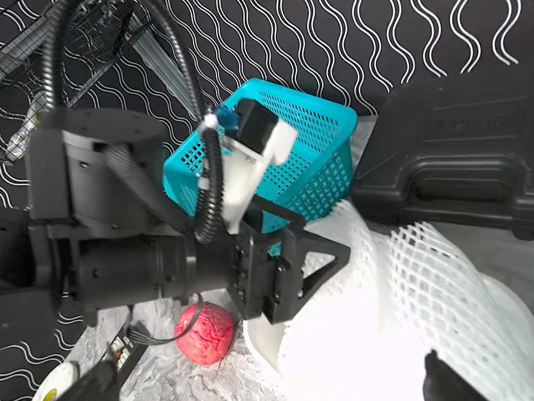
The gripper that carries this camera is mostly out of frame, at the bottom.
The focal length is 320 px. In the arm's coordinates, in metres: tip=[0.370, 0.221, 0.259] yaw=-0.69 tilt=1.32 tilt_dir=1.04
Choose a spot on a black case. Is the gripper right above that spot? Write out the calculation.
Black case: at (498, 146)
Going straight down, the gripper lands: below the picture
Gap right in the picture ≈ 0.148 m
Gap up in the picture ≈ 0.222 m
Picture right, in the arm's axes = (cos(yaw), sin(yaw)) = (cos(-0.69), sin(-0.69)) = (0.771, -0.637)
Picture up, in the arm's axes = (-sin(yaw), cos(yaw)) = (0.637, 0.771)
Move = gap right × picture right + gap up × picture up = 0.148 × (0.771, -0.637) + 0.222 × (0.637, 0.771) = (0.256, 0.077) m
Target = tip + move = (0.370, 0.221) + (0.256, 0.077) = (0.626, 0.298) m
Distance to move = √(0.256² + 0.077²) = 0.267 m
Lined up (within 0.02 m)? 0.267 ≥ 0.02, so no
